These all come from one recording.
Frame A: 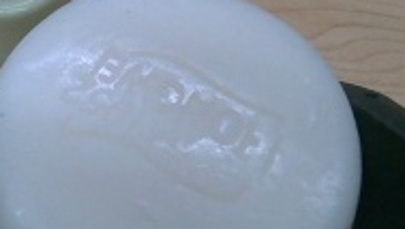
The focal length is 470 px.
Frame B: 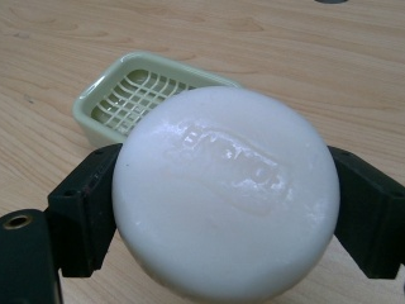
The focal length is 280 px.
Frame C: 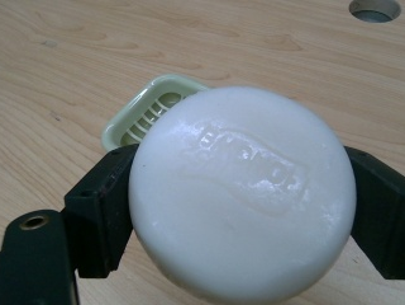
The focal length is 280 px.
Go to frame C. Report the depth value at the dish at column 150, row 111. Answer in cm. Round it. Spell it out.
twenty-three centimetres
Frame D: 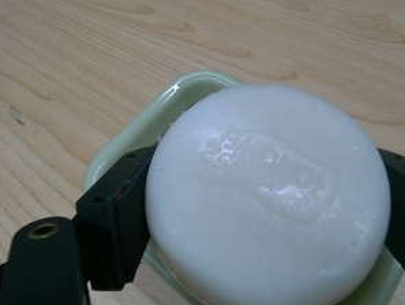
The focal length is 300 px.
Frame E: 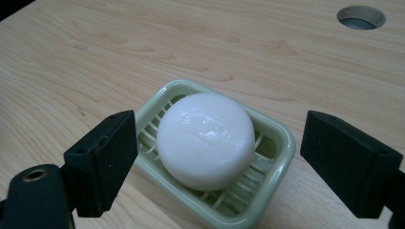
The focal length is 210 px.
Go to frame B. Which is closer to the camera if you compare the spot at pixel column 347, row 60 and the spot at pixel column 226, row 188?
the spot at pixel column 226, row 188
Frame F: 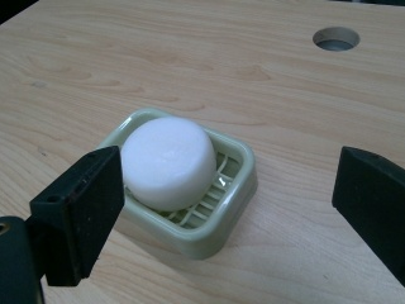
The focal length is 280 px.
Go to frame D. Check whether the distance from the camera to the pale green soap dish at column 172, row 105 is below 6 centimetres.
no
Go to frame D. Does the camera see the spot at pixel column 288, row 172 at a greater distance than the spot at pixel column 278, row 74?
no
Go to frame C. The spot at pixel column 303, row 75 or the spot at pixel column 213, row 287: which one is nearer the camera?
the spot at pixel column 213, row 287
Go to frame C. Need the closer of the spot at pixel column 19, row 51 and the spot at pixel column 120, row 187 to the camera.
the spot at pixel column 120, row 187
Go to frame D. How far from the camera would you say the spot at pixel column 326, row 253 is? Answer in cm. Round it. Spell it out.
six centimetres
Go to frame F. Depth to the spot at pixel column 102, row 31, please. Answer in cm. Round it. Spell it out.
forty-one centimetres
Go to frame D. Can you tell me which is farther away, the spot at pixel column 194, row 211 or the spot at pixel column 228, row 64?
the spot at pixel column 228, row 64
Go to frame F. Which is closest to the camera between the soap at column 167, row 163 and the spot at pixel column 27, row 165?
the soap at column 167, row 163
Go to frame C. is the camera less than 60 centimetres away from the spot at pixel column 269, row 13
yes
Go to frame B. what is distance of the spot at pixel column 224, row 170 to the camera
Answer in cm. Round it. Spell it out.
seven centimetres
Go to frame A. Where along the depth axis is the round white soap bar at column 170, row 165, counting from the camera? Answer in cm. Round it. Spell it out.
seven centimetres
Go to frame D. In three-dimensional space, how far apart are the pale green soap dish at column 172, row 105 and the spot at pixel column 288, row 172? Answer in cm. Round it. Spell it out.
eight centimetres
